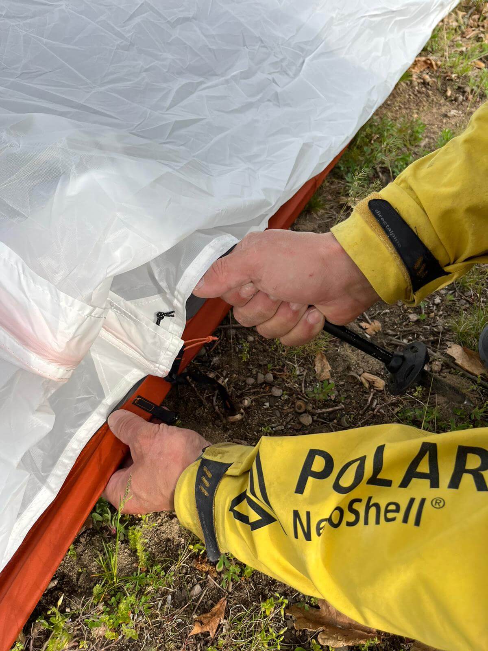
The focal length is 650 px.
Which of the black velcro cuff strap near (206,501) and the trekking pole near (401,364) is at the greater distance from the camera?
The trekking pole
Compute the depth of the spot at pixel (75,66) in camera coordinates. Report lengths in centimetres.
49.1 centimetres
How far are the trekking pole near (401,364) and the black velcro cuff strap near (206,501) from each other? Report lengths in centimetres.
19.4 centimetres
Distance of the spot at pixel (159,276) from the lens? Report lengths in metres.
0.480 metres
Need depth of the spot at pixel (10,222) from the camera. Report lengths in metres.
0.405 metres
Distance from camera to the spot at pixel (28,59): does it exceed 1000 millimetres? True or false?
False
